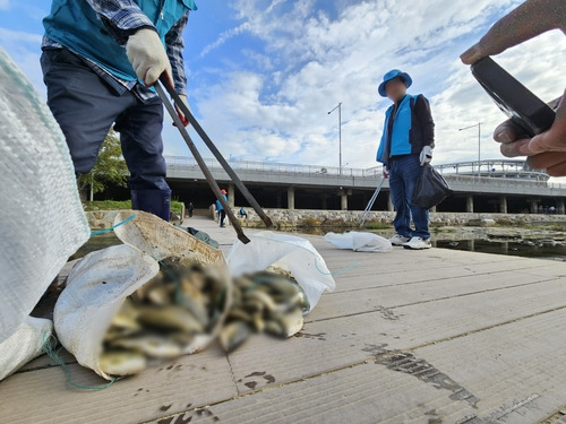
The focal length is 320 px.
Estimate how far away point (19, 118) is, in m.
0.456
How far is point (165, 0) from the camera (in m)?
1.361
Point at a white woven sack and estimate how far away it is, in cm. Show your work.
Position in the image: (173, 247)
Endpoints: (136, 210), (224, 317)
Span in the image = √((224 − 136)² + (317 − 210)²) = 139 px
Physical span ≈ 40.3 cm
Distance from the camera = focal length × physical span / span in the image = 320 × 40.3 / 139 = 92.8 cm
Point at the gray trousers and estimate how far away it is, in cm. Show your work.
Position in the image: (95, 121)
Endpoints: (43, 53), (168, 218)
Span in the image = √((168 − 43)² + (218 − 53)²) = 207 px
Physical span ≈ 78.8 cm
Distance from the camera = focal length × physical span / span in the image = 320 × 78.8 / 207 = 121.8 cm
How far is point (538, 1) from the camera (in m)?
0.649
